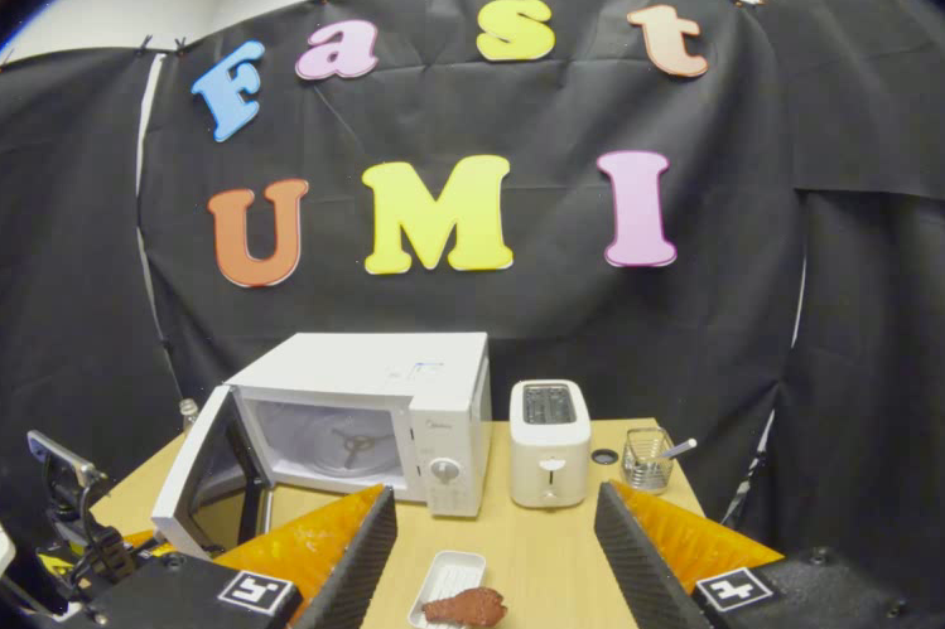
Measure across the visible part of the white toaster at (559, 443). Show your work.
True size ≈ 11.7 cm
Edge pixels: (511, 443), (588, 443)
Size in the image = 588 − 511 = 77 px
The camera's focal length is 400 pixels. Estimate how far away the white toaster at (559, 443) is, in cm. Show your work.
Distance from the camera = focal length × true size ÷ size in the image = 400 × 11.7 ÷ 77 = 60.8 cm
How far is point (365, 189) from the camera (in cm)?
91.6
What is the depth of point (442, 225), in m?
0.93
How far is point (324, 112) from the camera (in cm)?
83.9
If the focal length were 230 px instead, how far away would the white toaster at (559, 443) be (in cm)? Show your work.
Distance from the camera = focal length × true size ÷ size in the image = 230 × 11.7 ÷ 77 = 34.9 cm
